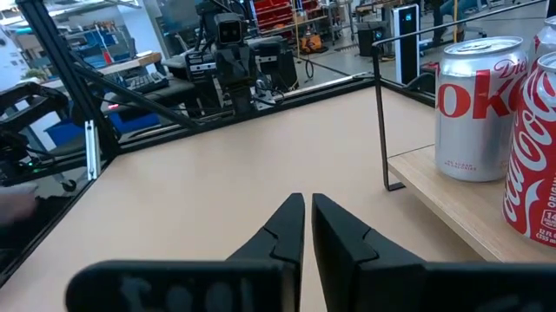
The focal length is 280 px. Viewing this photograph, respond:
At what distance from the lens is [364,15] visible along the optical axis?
4.409 m

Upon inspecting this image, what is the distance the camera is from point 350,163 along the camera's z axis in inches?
17.65

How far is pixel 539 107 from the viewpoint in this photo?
17.0cm

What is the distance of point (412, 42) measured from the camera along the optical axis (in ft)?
6.711

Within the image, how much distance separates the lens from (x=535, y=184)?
18.6 cm

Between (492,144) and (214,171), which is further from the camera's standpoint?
(214,171)

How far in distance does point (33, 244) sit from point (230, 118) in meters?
0.473

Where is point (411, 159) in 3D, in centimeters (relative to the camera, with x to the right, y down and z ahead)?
(15.5, 0.4, 34.0)

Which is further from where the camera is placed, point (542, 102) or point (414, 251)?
point (414, 251)

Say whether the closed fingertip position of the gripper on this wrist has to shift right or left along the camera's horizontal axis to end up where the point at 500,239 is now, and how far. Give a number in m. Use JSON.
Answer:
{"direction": "right", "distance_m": 0.155}

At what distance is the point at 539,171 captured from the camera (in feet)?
0.590

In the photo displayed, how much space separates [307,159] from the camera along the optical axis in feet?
1.618

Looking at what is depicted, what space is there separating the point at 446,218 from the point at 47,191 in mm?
793

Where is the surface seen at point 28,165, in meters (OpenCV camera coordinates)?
(-0.696, 0.022, 0.760)

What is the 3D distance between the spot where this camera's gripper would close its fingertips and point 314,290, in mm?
187

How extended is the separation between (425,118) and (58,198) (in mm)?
762

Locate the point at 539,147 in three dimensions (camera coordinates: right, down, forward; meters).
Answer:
(0.162, -0.006, 0.176)

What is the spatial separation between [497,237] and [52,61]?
2.778ft

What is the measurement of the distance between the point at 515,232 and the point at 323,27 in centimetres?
476.2

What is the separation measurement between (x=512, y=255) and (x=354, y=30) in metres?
4.841

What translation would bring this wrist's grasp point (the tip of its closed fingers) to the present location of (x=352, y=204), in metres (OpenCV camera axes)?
(0.078, 0.043, 0.249)

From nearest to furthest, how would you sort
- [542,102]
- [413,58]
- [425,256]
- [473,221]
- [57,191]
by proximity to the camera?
[542,102]
[473,221]
[425,256]
[57,191]
[413,58]

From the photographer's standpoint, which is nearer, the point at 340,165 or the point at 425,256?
the point at 425,256

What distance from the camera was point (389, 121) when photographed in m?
0.550

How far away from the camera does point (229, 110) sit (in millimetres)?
803

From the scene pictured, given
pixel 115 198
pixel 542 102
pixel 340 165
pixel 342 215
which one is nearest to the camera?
pixel 342 215

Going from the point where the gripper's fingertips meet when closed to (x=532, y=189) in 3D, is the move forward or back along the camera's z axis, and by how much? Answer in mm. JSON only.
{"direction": "forward", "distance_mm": 80}
